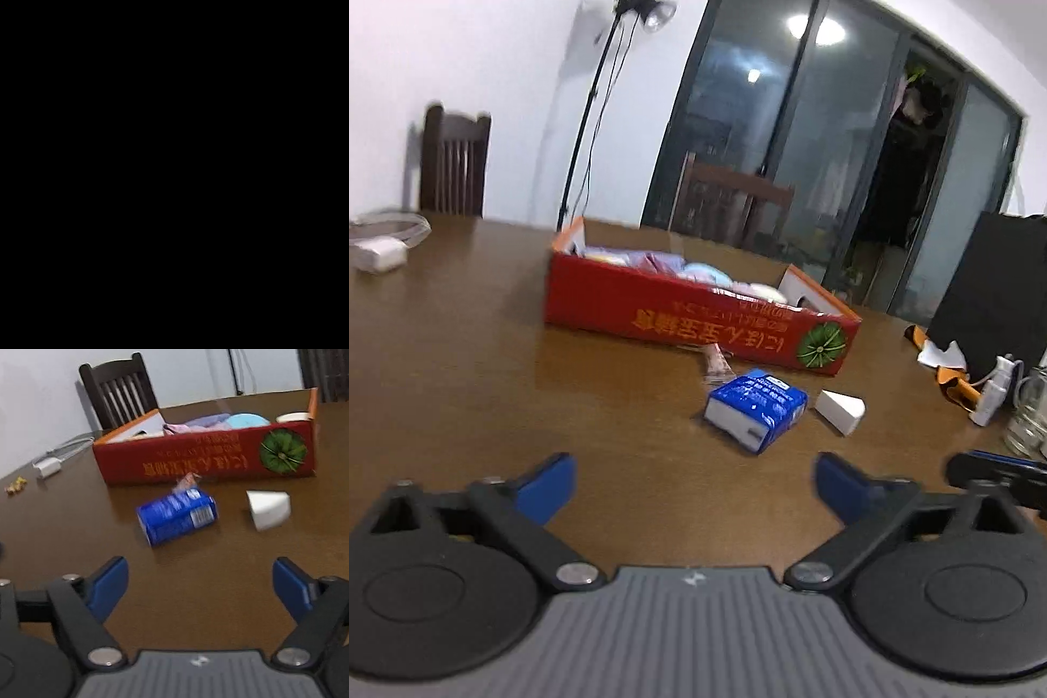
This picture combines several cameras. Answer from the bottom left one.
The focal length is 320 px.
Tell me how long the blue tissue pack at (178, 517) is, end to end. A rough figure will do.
0.08 m.

